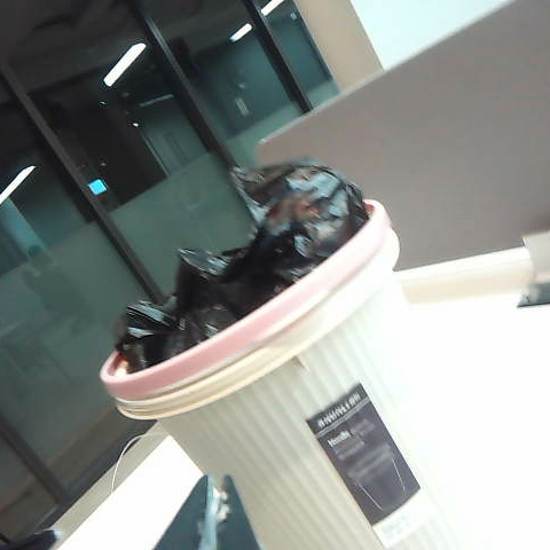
[request] Still short of the black garbage bag near 266,245 after the jaws advance 20 inches straight ahead?
[reply] no
